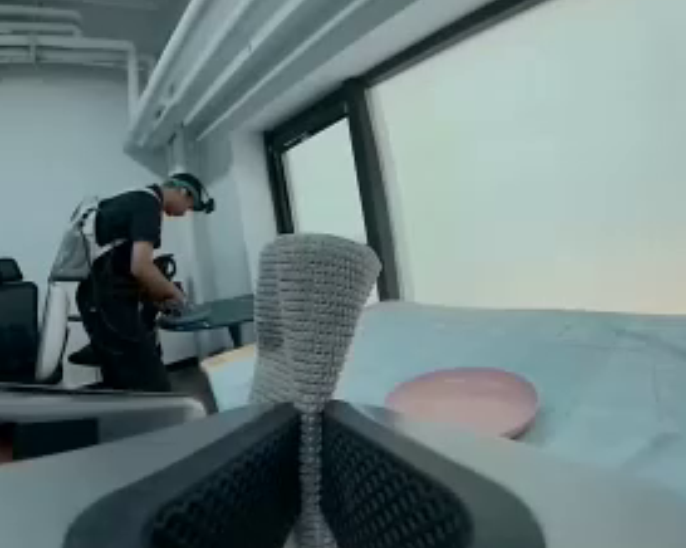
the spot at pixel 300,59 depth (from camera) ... 1.598 m
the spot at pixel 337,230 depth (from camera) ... 2.172 m
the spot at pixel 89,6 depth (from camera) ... 2.107 m
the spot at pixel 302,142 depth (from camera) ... 2.231 m
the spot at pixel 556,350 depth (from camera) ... 0.754 m
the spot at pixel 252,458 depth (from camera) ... 0.088 m
